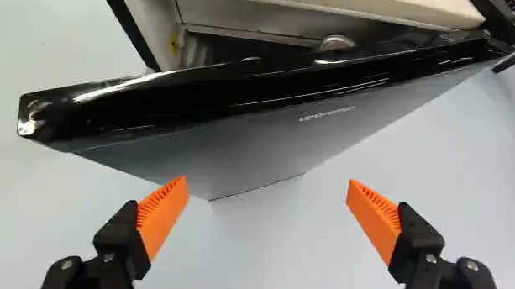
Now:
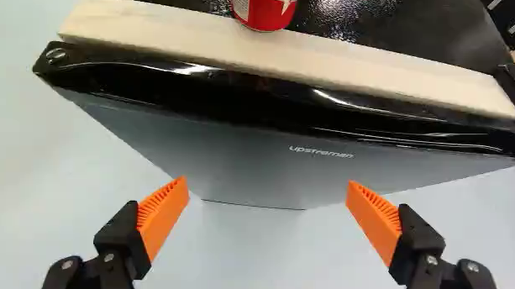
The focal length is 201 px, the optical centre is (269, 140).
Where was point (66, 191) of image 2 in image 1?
[75, 168]
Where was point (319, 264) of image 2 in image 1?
[321, 221]
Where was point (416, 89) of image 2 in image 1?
out of view
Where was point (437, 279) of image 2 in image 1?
on the gripper
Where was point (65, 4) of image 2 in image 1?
out of view
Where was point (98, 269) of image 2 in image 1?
on the gripper
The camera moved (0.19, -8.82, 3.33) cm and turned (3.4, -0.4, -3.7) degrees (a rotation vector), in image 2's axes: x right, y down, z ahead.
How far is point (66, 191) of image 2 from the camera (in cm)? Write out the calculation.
In image 1: (75, 168)
Lens distortion: small
With the camera's turn undone = (75, 168) rotated by (-3.4, 0.4, 3.7) degrees = (74, 167)
Shift in y = 167 − 191 = -24 px
Pixels from centre = 167 − 140 = 27 px
Depth = (focal length × move down − pixels from centre × move ahead) ÷ shift = (201 × (-8.82) − 27 × 3.33) ÷ (-24) = (-1772.82 − 89.91) ÷ (-24) = -1862.73 ÷ (-24) = 77.6 cm
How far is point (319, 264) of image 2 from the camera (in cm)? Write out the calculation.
In image 1: (321, 221)
Lens distortion: small
With the camera's turn undone = (321, 221) rotated by (-3.4, 0.4, 3.7) degrees = (318, 239)
Shift in y = 239 − 264 = -25 px
Pixels from centre = 239 − 140 = 99 px
Depth = (focal length × move down − pixels from centre × move ahead) ÷ shift = (201 × (-8.82) − 99 × 3.33) ÷ (-25) = (-1772.82 − 329.67) ÷ (-25) = -2102.49 ÷ (-25) = 84.1 cm
